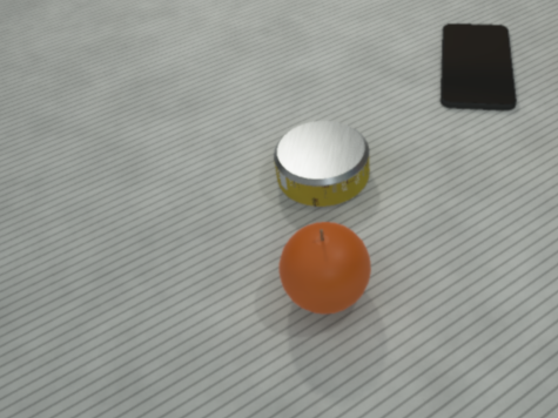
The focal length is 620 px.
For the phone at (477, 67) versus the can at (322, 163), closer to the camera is the can.
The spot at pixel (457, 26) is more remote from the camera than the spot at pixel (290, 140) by 15.1 cm.
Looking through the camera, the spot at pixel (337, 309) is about 44.4 cm away.
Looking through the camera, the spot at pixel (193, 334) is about 47.3 cm away.
